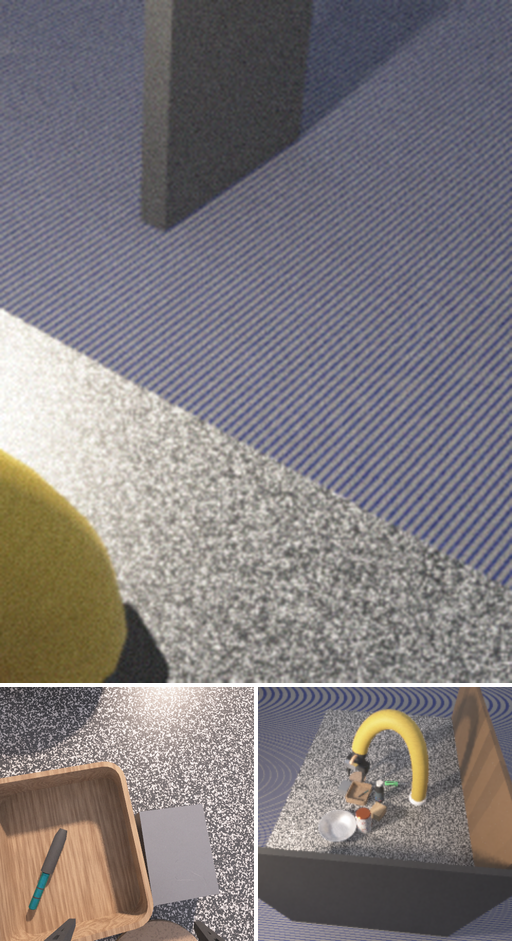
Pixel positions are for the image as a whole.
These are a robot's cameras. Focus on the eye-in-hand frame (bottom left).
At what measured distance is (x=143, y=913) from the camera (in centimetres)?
15.1

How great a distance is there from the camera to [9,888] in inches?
6.21

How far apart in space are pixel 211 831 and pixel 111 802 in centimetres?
10.0

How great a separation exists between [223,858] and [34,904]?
17.0cm

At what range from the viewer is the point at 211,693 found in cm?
21.8

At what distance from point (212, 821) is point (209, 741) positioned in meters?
0.083

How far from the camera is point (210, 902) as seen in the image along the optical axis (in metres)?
0.187

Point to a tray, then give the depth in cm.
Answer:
(86, 862), 17.6 cm

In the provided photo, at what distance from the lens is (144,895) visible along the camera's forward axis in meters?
0.158

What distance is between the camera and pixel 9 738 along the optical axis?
186 millimetres

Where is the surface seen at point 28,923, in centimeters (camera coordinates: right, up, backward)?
(-8.0, -8.9, -16.3)

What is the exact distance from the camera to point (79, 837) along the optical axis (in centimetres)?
17.8

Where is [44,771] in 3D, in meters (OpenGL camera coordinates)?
(-0.063, 0.032, -0.153)

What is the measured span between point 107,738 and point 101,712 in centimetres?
2.8

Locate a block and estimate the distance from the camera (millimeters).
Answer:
[176, 853], 158 millimeters

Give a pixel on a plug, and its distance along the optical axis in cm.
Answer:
(48, 866), 16.2 cm

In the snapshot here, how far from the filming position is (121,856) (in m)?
0.180
